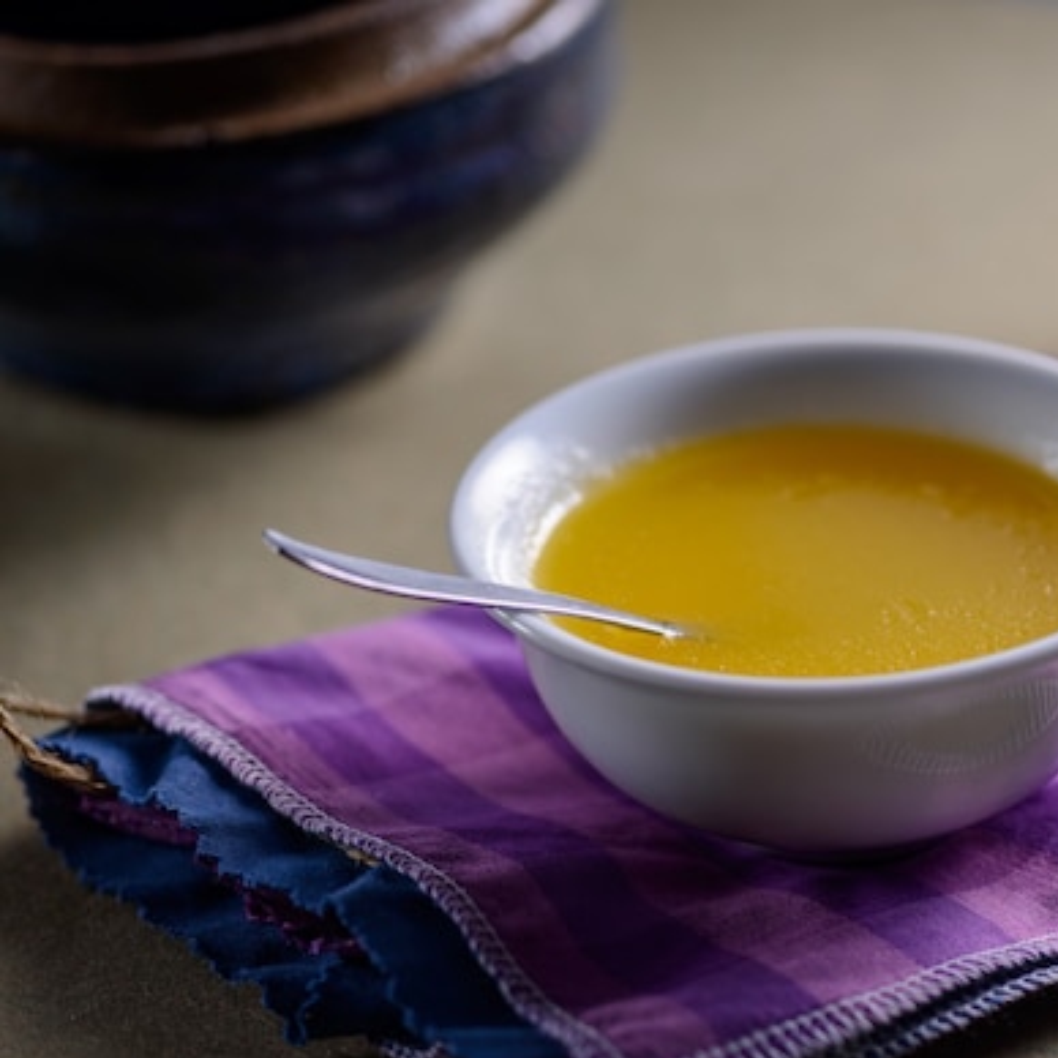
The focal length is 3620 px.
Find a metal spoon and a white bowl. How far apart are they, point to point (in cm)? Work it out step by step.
Metal spoon: pixel (454, 584), depth ≈ 54.7 cm
White bowl: pixel (838, 723), depth ≈ 52.8 cm
Difference across the image ≈ 6.2 cm
Depth difference = 54.7 − 52.8 = 1.9 cm
Total distance = √(difference across the image² + depth difference²) = √(6.2² + 1.9²) = 6.5 cm
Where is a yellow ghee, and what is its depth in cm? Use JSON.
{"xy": [830, 552], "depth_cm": 57.9}
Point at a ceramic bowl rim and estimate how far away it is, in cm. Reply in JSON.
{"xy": [871, 683], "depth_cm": 52.3}
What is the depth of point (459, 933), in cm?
53.7
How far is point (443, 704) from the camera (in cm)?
60.7
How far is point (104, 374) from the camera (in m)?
0.745
